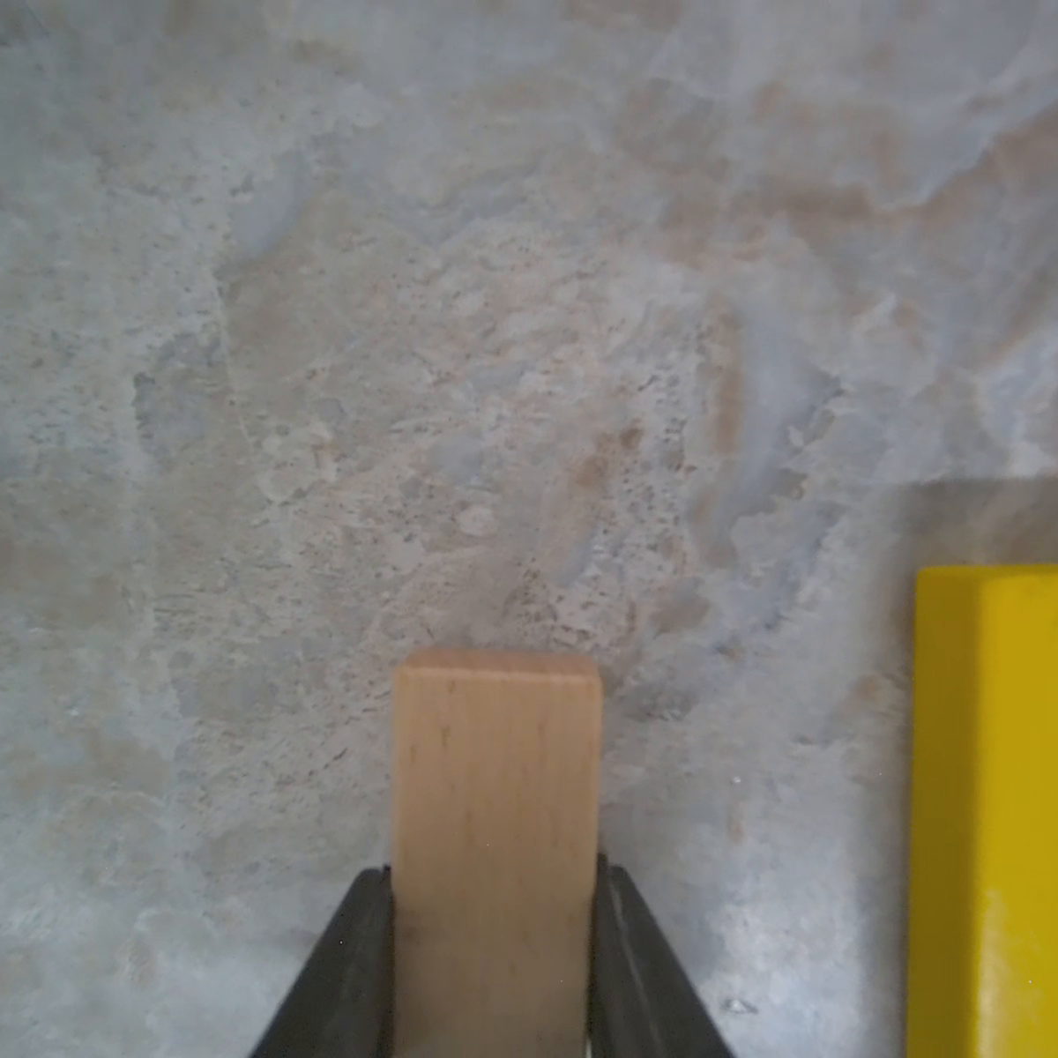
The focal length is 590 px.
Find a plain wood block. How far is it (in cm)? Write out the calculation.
Position in the image: (465, 905)
Endpoints: (393, 853), (596, 855)
Size in the image = sqrt((596 - 393)^2 + (855 - 853)^2) = 203 px
True size ≈ 2.7 cm
Distance = focal length * true size / size in the image = 590 * 2.7 / 203 = 7.8 cm
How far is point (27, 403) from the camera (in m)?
0.102
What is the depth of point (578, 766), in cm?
7.9
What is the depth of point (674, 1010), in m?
0.061
